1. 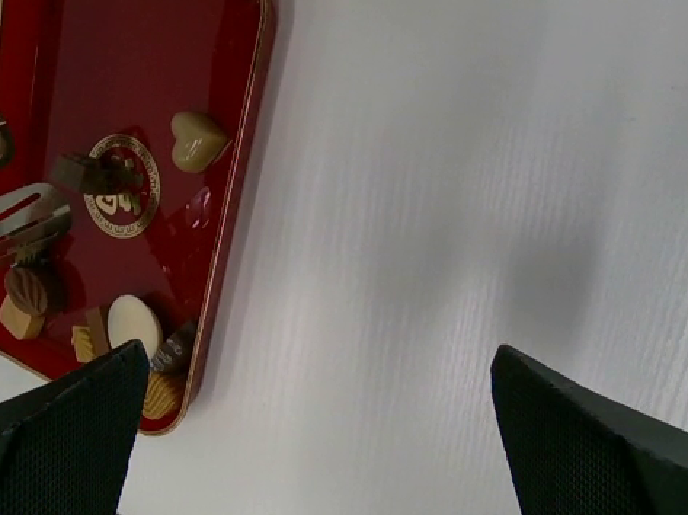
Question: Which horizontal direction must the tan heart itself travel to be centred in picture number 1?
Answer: right

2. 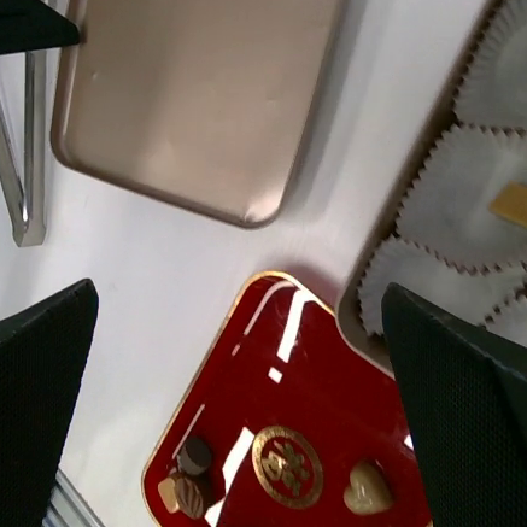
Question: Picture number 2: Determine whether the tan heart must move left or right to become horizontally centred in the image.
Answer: left

